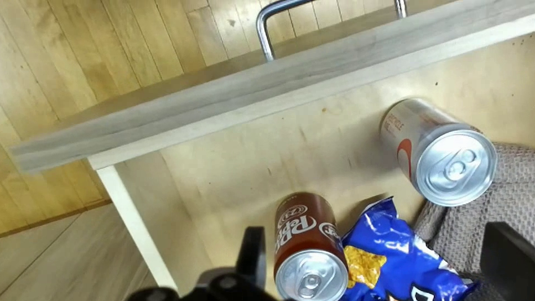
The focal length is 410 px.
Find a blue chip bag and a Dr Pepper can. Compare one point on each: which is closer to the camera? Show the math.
Blue chip bag: at (405, 265), depth ≈ 35.2 cm
Dr Pepper can: at (303, 232), depth ≈ 30.7 cm
Compare the depths: 30.7 < 35.2
Answer: Dr Pepper can
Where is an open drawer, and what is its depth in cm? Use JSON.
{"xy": [250, 161], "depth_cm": 37.3}
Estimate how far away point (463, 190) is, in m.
0.278
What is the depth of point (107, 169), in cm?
27.0
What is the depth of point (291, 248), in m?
0.293
